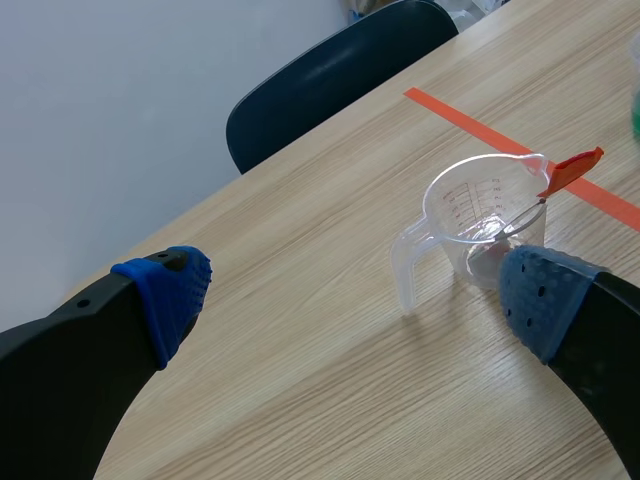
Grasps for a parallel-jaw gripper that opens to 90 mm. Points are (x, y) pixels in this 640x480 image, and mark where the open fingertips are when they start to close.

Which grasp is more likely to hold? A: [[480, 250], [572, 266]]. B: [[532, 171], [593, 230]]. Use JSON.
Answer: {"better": "B", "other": "misses"}

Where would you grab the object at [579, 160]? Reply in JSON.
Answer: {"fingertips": [[534, 220], [607, 167]]}

